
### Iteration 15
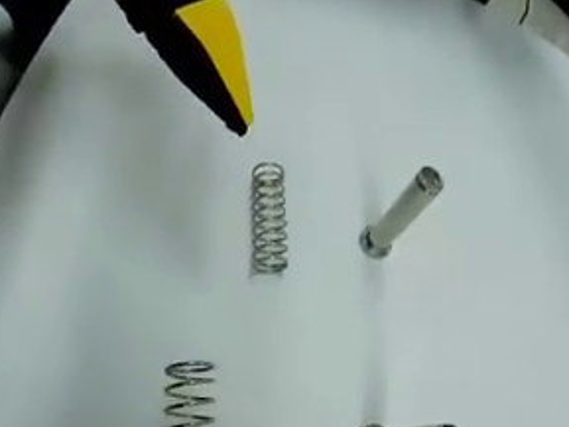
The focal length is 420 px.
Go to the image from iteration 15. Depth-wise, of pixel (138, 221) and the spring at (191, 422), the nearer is the spring at (191, 422).

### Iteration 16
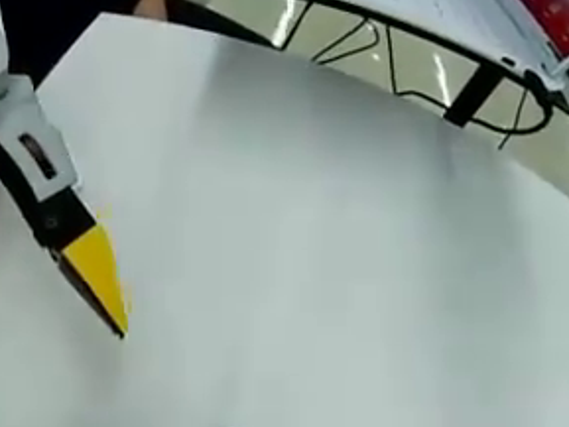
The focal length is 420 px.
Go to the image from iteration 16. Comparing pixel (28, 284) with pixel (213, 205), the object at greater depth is pixel (213, 205).
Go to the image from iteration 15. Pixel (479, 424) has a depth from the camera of 0.174m.
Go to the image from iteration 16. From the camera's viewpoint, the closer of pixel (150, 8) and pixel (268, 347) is pixel (268, 347).
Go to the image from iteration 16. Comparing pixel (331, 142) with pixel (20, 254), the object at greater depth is pixel (331, 142).
